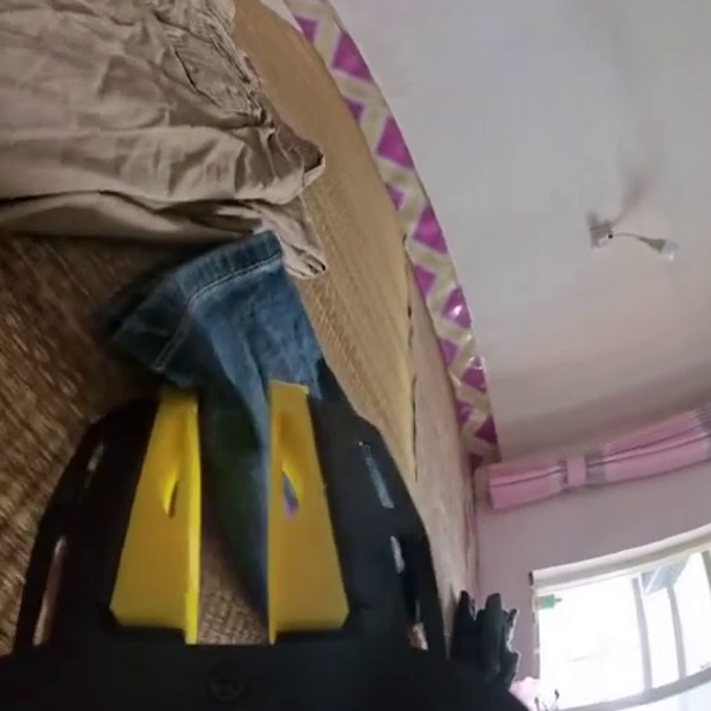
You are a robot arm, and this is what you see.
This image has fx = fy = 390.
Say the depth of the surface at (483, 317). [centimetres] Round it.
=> Roughly 265 centimetres from the viewpoint.
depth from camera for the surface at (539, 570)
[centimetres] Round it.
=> The depth is 246 centimetres.
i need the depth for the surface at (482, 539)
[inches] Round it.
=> 109 inches from the camera.
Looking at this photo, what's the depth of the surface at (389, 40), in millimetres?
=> The depth is 1807 millimetres.
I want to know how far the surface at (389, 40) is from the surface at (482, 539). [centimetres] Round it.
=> Just about 324 centimetres.
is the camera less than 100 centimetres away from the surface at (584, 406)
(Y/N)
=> N.
